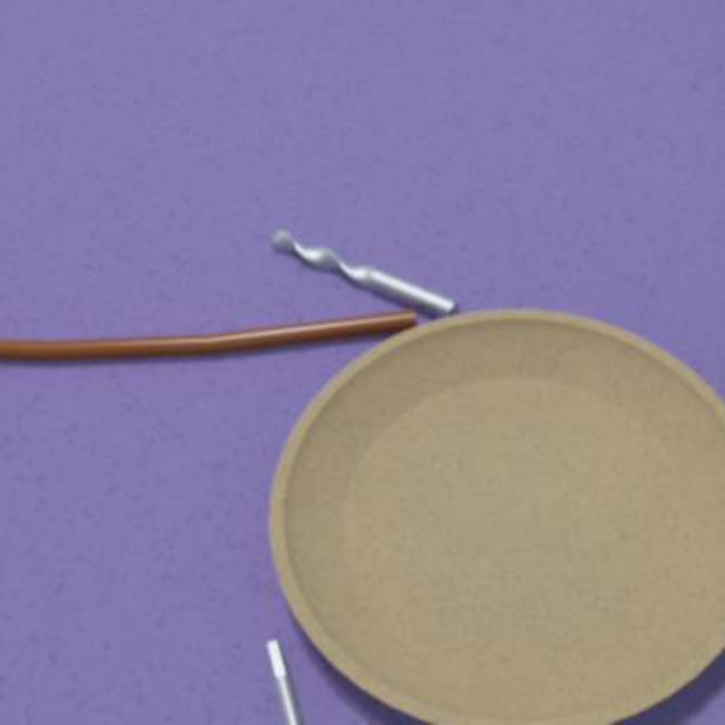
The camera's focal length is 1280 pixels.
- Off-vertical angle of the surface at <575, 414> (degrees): 90
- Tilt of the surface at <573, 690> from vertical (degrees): 61
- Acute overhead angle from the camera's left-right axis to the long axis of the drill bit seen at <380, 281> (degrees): 32
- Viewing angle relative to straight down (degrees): 39
